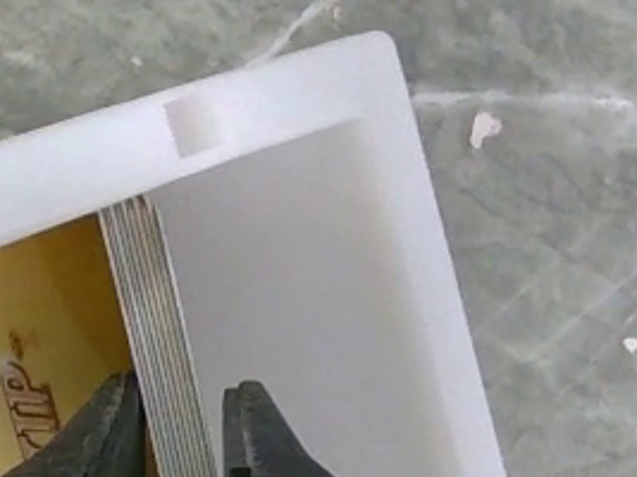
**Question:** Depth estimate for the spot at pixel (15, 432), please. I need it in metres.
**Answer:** 0.154 m, roughly.

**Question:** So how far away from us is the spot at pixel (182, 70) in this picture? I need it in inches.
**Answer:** Looks like 7.7 in.

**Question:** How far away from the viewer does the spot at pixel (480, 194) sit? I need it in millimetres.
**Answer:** The camera is 234 mm from the spot at pixel (480, 194).

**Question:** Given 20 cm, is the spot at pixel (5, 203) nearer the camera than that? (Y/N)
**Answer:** Y

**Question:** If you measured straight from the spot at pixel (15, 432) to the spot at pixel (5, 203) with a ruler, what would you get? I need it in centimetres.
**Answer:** Just about 6.9 cm.

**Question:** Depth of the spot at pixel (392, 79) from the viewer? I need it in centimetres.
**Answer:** Somewhere near 13.1 cm.

